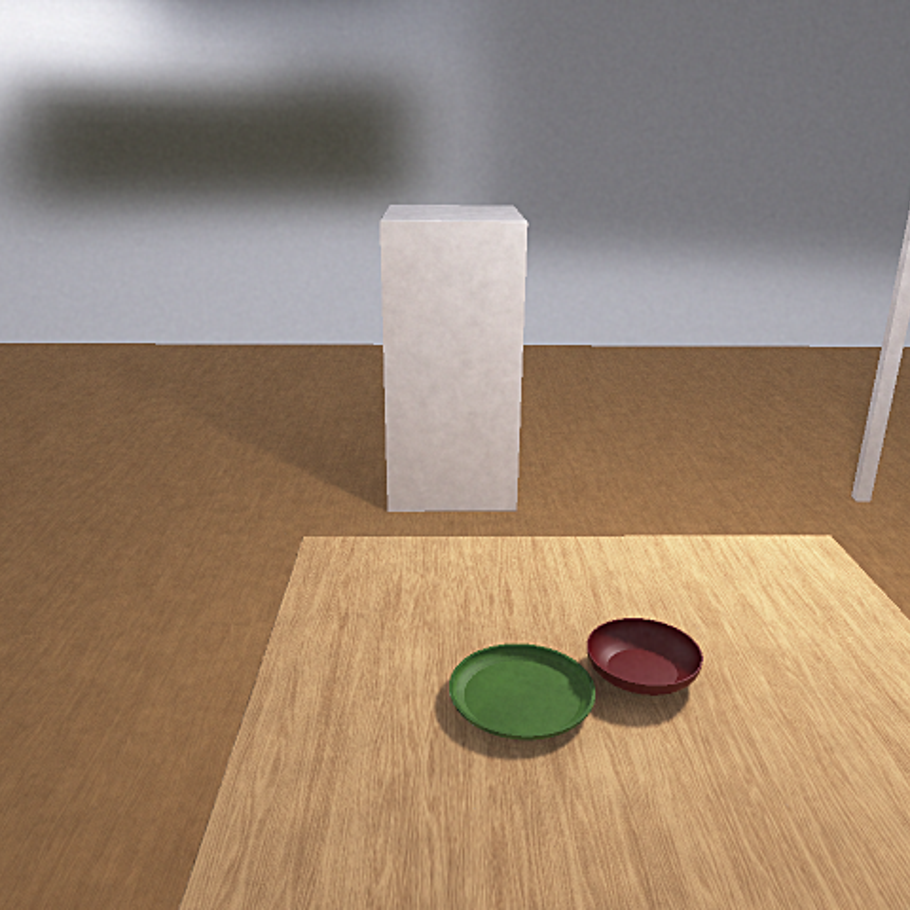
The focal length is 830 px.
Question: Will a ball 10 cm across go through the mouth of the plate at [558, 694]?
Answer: Yes.

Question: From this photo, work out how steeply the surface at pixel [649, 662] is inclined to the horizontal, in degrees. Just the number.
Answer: 0

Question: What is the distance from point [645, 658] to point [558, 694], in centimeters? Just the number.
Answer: 14

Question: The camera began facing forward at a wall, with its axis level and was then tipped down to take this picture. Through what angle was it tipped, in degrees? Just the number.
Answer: 22

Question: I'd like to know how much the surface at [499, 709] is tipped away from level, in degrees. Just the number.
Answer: 0

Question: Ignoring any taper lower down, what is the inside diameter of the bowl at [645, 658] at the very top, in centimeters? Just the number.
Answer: 14

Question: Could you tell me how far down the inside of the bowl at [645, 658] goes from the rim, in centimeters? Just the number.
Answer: 3

